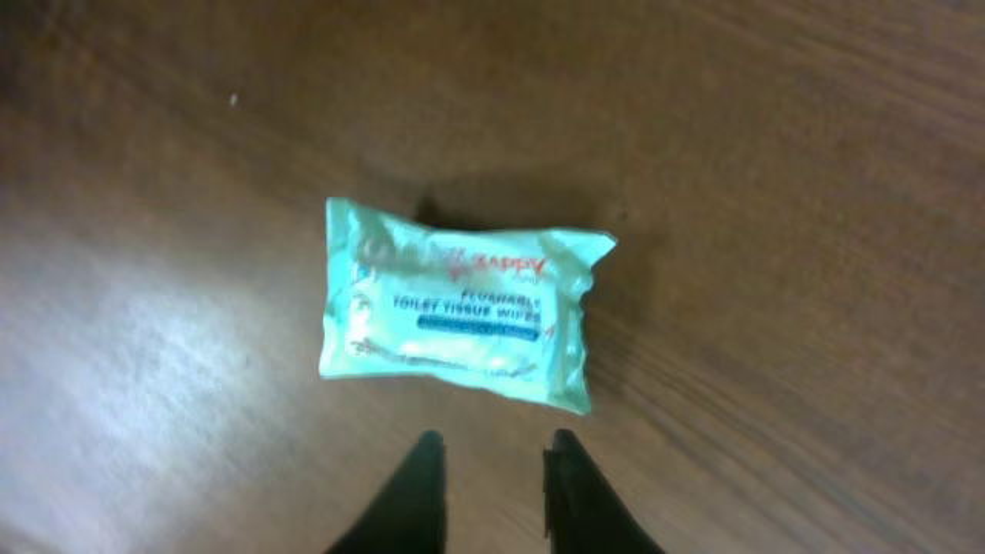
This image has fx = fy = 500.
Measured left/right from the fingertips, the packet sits 1.5 centimetres left.
